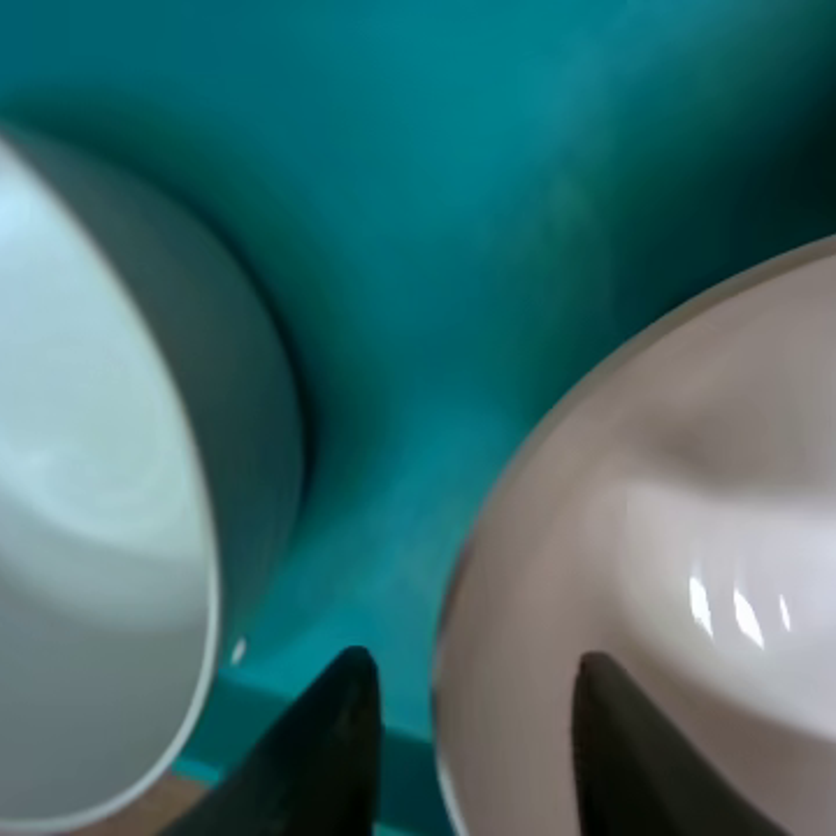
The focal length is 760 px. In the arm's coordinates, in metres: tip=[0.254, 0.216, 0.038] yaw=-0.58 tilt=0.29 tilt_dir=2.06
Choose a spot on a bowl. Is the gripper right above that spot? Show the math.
Bowl: at (22, 449)
Where the gripper would land: (528, 553)
Error right in the picture ≈ -0.109 m
Error up in the picture ≈ 0.008 m
Picture right, in the arm's axes = (cos(yaw), sin(yaw)) = (cos(-0.58), sin(-0.58)) = (0.836, -0.548)
Picture up, in the arm's axes = (-sin(yaw), cos(yaw)) = (0.548, 0.836)
Move = error right · picture right + error up · picture up = -0.109 · (0.836, -0.548) + 0.008 · (0.548, 0.836) = (-0.087, 0.066) m
New position = tip + move = (0.254, 0.216) + (-0.087, 0.066) = (0.167, 0.282) m
Length of the move = √((-0.087)² + 0.066²) = 0.109 m
Lined up (within 0.02 m)? 0.109 ≥ 0.02, so no
